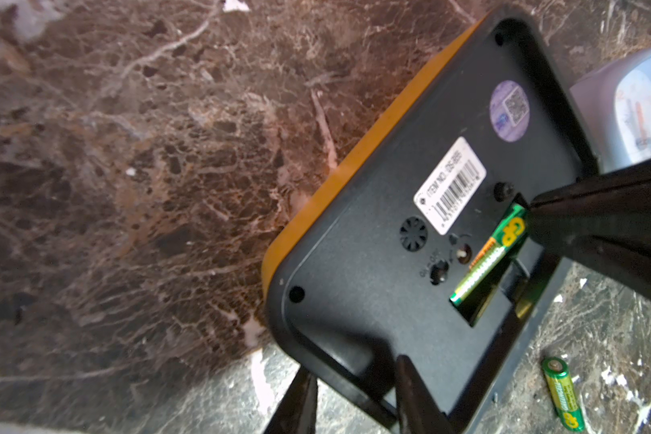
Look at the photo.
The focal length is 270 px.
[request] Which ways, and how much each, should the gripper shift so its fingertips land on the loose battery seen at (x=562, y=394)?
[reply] Right by 0.135 m, down by 0.086 m, forward by 0.045 m
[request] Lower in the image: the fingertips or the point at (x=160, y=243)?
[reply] The fingertips
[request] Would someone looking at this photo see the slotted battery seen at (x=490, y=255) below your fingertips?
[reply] No
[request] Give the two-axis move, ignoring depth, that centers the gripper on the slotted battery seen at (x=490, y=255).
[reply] Right by 0.054 m, up by 0.027 m
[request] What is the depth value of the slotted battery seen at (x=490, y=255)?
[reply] 0.108 m
